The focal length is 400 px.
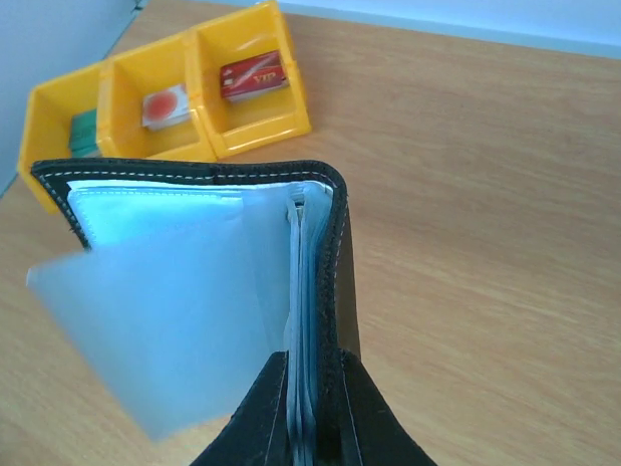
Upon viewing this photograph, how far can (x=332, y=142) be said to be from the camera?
0.48 meters

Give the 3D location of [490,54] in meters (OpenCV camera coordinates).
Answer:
(0.220, -0.218, 0.479)

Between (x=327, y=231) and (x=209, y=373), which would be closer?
(x=327, y=231)

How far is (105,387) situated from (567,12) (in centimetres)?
66.8

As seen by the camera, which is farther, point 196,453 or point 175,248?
point 196,453

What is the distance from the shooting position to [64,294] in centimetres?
11.9

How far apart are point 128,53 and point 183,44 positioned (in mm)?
74

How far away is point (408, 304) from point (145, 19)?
2.111 feet

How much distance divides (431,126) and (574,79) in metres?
0.16

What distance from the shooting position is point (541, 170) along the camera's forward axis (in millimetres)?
408

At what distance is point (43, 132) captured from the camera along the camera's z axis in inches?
20.67

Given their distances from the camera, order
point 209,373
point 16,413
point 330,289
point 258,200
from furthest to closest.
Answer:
point 16,413
point 209,373
point 258,200
point 330,289

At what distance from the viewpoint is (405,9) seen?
533 millimetres

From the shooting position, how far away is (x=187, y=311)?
133 millimetres

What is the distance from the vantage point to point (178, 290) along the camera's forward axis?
0.418ft

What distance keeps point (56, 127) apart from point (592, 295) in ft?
2.21

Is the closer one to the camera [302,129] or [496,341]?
[496,341]

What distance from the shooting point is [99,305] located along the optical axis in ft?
0.41

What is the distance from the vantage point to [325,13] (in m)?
0.58

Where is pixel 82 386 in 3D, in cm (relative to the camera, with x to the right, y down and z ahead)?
(-25.2, 17.0, 43.3)

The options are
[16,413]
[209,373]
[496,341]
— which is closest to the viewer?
[209,373]

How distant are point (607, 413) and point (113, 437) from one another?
0.46 metres

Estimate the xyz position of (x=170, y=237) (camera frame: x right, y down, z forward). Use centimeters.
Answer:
(-4.1, 0.1, 11.6)
